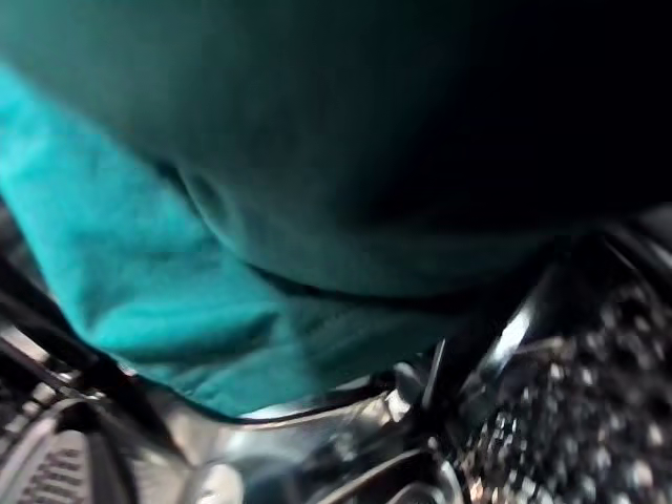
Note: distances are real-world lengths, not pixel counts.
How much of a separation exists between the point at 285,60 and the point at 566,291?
6.8 centimetres

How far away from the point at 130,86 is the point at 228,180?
24mm

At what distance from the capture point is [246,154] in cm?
6.6

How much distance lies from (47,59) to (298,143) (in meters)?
0.055

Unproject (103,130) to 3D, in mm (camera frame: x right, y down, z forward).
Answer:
(-54, -31, 74)

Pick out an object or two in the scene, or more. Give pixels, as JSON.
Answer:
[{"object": "perforated metal drum", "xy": [568, 421]}]

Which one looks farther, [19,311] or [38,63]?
[19,311]

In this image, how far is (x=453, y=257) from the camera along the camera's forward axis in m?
0.071

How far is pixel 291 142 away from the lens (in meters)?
0.062

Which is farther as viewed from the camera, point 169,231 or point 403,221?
point 169,231

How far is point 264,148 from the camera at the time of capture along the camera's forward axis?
64 mm

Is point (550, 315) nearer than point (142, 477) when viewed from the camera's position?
Yes

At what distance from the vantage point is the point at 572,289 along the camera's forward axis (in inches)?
2.58

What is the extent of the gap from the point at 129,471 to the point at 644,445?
15.9 centimetres

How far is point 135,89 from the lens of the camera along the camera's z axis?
0.064 meters

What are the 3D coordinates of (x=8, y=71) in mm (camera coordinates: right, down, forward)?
(-76, -45, 72)

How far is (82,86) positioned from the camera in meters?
0.067

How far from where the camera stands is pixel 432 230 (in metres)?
0.068
